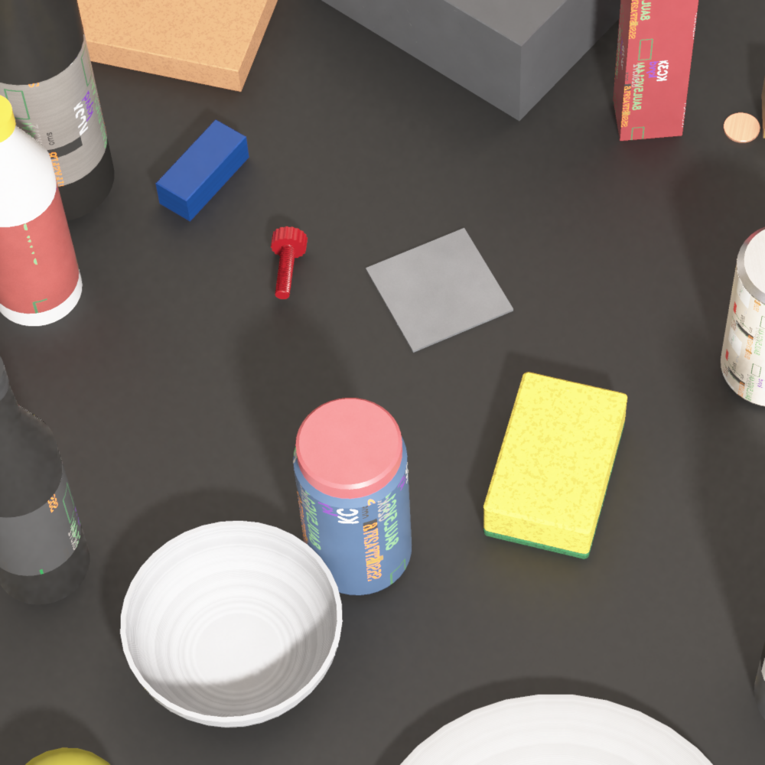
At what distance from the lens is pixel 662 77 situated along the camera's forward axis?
1589 millimetres

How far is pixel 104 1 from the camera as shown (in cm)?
169.8

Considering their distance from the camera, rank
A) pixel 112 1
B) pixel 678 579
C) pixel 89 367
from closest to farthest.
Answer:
1. pixel 678 579
2. pixel 89 367
3. pixel 112 1

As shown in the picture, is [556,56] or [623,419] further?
[556,56]

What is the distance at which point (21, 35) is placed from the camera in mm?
1463

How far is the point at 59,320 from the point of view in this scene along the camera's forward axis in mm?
1583

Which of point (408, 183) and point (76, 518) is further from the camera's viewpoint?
point (408, 183)

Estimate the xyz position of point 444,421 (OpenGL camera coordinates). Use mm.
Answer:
(40, -25, -1531)

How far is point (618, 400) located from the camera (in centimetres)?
149.3

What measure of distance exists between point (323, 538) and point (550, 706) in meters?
0.168

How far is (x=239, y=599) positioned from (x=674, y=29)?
47.1 cm

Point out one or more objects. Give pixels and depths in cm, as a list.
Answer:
- bolt [287,251]: 158.7 cm
- tile [439,290]: 158.2 cm

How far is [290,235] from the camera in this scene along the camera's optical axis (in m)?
1.584

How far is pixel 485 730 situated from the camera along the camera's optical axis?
1.395 meters

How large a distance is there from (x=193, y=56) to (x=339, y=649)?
46.7 cm

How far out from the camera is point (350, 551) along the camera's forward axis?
4.629 ft

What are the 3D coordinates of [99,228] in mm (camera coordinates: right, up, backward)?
(-196, 107, -1622)

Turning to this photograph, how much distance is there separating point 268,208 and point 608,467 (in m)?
0.321
